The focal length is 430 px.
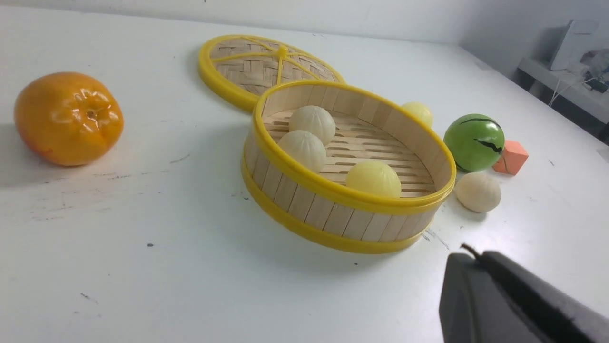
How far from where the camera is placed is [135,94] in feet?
1.646

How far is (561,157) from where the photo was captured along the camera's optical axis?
0.723 m

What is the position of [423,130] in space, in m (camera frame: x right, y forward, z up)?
(0.137, 0.509, 0.055)

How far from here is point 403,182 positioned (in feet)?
1.549

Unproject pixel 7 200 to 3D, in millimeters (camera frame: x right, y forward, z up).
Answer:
(-234, 337, -19)

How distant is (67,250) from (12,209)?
0.060m

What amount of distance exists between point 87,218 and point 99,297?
0.252ft

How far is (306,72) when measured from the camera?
61.1 centimetres

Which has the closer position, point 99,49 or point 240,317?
point 240,317

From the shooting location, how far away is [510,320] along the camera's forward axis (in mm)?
87

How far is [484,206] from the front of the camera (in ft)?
1.650

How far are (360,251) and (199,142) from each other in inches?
8.18

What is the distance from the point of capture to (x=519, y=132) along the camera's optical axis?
75.8 cm

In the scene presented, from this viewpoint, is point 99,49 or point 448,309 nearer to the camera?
point 448,309

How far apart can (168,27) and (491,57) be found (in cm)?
88.4

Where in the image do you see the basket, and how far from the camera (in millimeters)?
(342,193), 363 millimeters

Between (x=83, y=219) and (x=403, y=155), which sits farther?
(x=403, y=155)

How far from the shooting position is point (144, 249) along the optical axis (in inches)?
13.32
